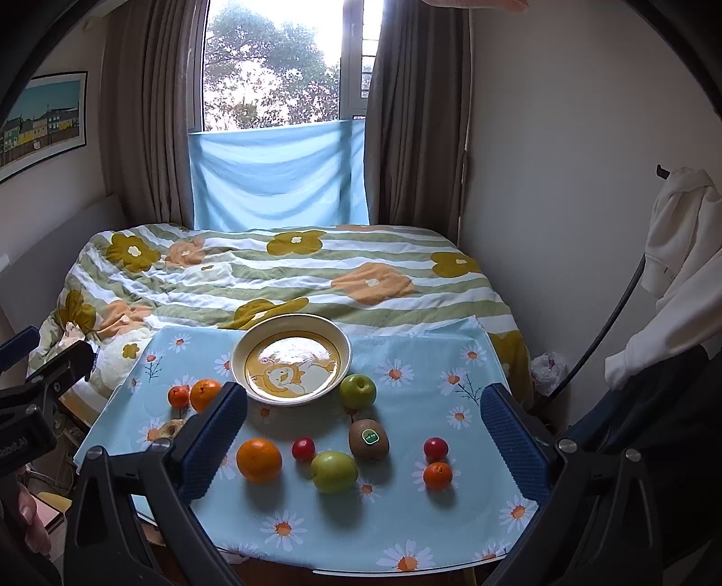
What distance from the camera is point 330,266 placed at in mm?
1080

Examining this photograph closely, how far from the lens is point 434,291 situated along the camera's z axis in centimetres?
94.3

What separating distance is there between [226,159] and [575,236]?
1.765 m

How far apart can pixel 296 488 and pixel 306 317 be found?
303 millimetres

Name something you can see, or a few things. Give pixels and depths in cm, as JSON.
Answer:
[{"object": "kiwi", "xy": [368, 438], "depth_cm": 31.0}, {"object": "large orange", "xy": [259, 460], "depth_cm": 27.1}, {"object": "bowl", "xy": [291, 361], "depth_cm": 44.8}, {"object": "green apple", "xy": [335, 471], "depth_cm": 26.4}, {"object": "daisy-print tablecloth", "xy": [405, 532], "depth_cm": 23.8}, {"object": "red plum", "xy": [303, 449], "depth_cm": 30.8}]

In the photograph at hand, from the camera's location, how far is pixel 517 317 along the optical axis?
3.373 feet

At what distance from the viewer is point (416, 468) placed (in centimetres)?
31.0

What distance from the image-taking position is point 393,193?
58.41 inches

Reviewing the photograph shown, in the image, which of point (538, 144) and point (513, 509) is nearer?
point (513, 509)

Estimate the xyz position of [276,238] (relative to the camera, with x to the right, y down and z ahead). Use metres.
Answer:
(-0.408, -0.331, 1.248)

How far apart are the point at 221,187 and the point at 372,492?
68.62 inches

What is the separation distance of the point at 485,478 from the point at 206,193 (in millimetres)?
1876

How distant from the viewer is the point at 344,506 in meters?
0.267

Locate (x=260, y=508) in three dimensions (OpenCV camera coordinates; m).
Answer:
(-0.123, 0.242, 0.253)

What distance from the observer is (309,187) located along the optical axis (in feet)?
5.020

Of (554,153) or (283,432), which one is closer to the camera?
(283,432)

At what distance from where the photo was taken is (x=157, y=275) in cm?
100.0
